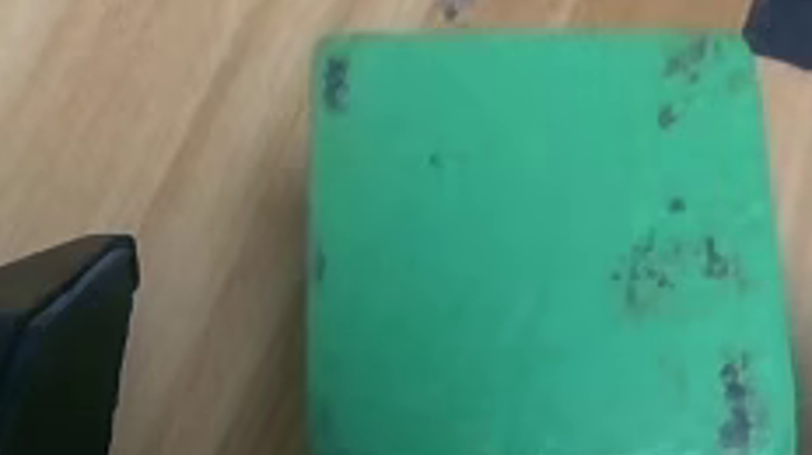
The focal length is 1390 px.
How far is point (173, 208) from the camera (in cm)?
16.0
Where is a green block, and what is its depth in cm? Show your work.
Position in the image: (547, 267)
Edges: (311, 295), (783, 287)
Apparent size = √((783 - 311)² + (295 - 287)²) = 472 px
Actual size ≈ 3.8 cm
Depth = focal length × actual size / apparent size = 1390 × 3.8 / 472 = 11.2 cm
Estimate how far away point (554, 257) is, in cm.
11.4
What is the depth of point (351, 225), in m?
0.115
